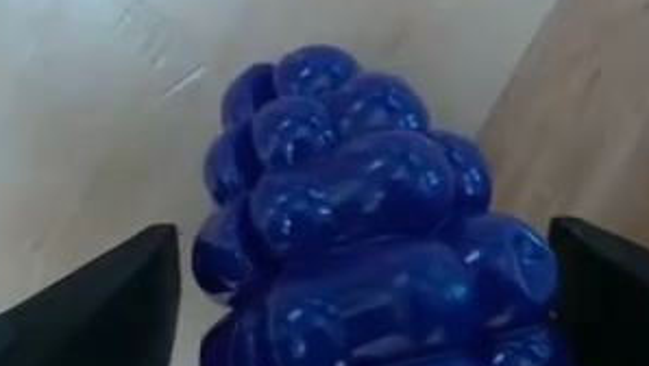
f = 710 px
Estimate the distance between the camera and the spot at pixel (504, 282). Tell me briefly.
Depth: 8.0 cm.
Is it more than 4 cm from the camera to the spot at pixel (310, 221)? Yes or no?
Yes.
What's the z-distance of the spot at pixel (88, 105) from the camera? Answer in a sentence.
I'd estimate 11.5 cm.
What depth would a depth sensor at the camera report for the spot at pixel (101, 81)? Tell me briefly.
Depth: 11.4 cm.
